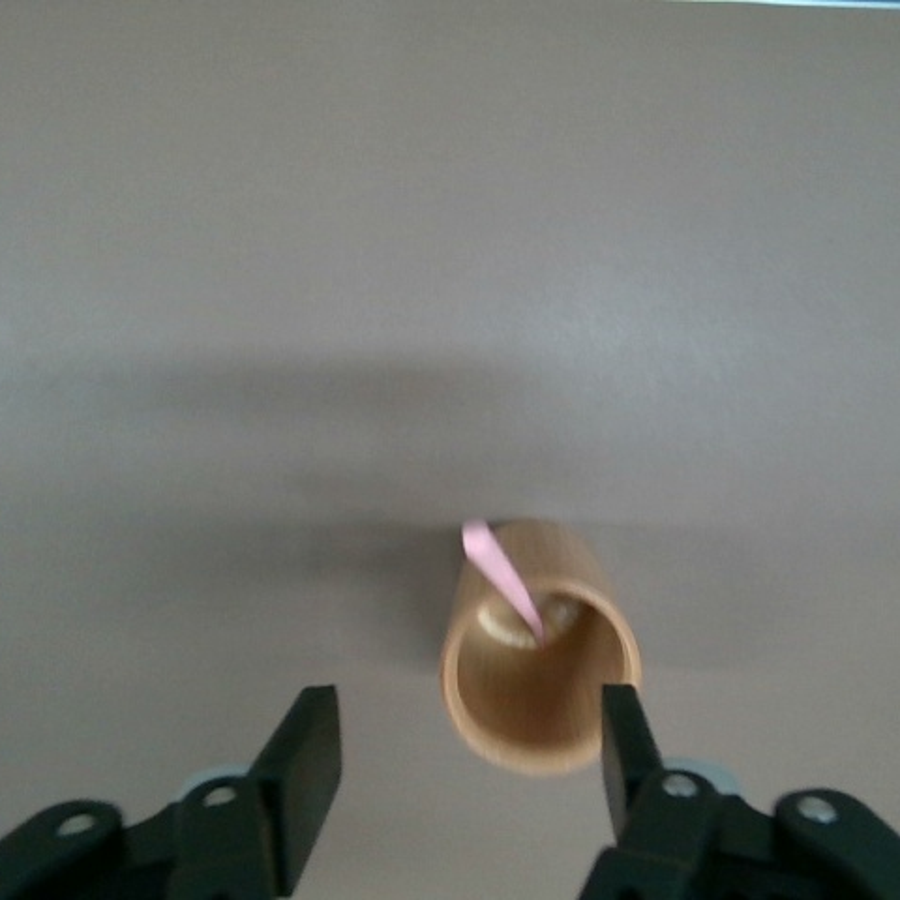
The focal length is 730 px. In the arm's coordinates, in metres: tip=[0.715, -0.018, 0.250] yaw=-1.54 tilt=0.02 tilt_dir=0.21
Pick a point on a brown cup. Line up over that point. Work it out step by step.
Brown cup: pixel (522, 702)
Spot straight below the gripper: (489, 555)
Error right in the image ≈ 0.014 m
Error up in the image ≈ -0.077 m
Image right, in the arm's axes = (cos(yaw), sin(yaw)) = (cos(-1.54), sin(-1.54)) = (0.031, -1.000)
Image up, in the arm's axes = (-sin(yaw), cos(yaw)) = (1.000, 0.031)
Move = error right × image right + error up × image up = 0.014 × (0.031, -1.000) + (-0.077) × (1.000, 0.031) = (-0.077, -0.016) m
Goal = tip + move = (0.715, -0.018) + (-0.077, -0.016) = (0.638, -0.034) m
Length of the move = √((-0.077)² + (-0.016)²) = 0.079 m
Lined up already (within 0.02 m)? 0.079 ≥ 0.02, so no
